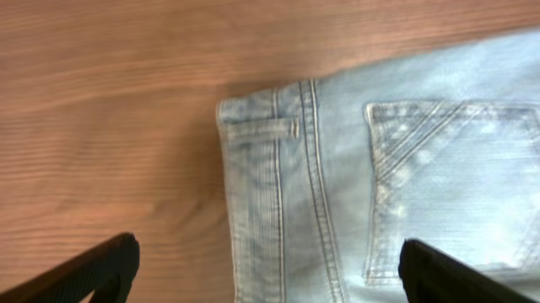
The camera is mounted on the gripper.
Q1. Find: distance between gripper tips and the jeans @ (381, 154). A rough figure will do. Tell me briefly.
A1. Something like 0.14 m.

